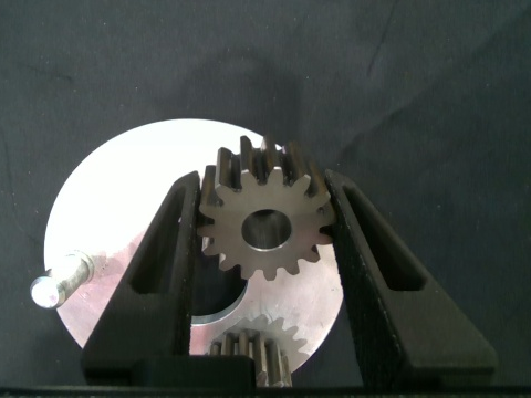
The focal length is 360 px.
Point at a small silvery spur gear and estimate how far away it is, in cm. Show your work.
Location: (264, 197)
Edges: (201, 202), (333, 214)
Apparent size = sqrt((333 - 201)^2 + (214 - 202)^2) = 133 px
Physical size: about 3.8 cm
Distance = focal length * physical size / apparent size = 360 * 3.8 / 133 = 10.3 cm
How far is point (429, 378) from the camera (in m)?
0.063
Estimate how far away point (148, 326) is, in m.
0.069
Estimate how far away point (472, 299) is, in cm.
16.5
